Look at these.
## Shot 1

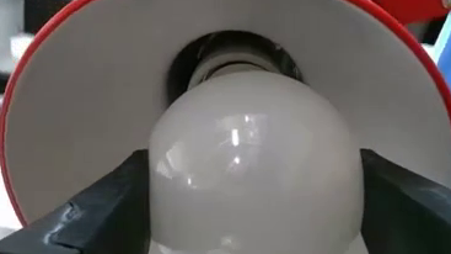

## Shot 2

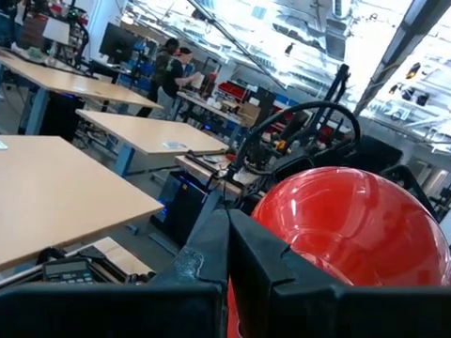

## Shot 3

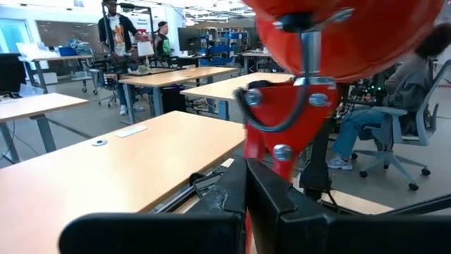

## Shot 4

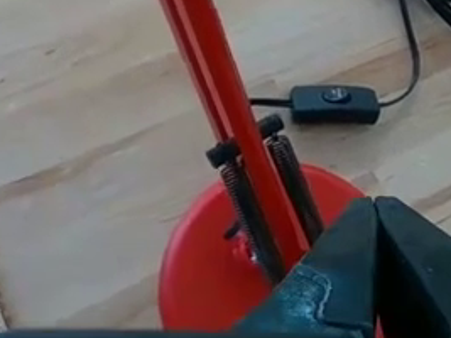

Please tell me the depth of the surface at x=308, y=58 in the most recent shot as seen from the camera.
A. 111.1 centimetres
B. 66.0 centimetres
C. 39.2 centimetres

C.

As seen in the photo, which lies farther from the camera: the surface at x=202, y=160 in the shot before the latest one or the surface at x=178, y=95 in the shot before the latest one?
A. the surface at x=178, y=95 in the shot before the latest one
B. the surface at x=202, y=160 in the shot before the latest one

A.

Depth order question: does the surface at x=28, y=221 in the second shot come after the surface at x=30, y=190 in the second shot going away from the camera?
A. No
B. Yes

A.

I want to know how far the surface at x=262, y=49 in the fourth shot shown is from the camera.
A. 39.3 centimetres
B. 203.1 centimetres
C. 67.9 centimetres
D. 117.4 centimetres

A.

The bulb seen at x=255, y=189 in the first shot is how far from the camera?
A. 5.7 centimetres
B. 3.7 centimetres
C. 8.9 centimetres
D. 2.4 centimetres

C.

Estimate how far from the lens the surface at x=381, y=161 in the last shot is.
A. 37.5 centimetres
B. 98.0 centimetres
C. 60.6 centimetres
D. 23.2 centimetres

A.

